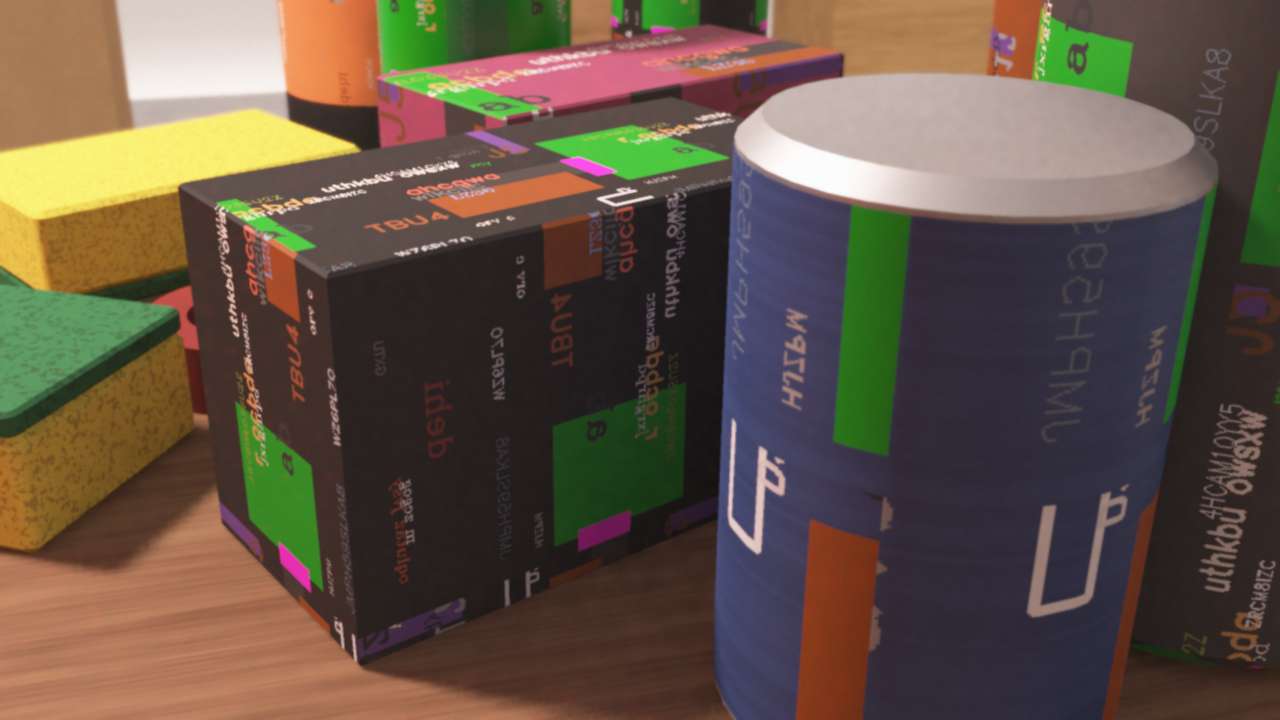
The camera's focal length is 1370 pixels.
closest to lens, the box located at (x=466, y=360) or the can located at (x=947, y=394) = the can
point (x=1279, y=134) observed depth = 221 mm
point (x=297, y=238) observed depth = 247 mm
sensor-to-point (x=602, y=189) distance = 276 mm
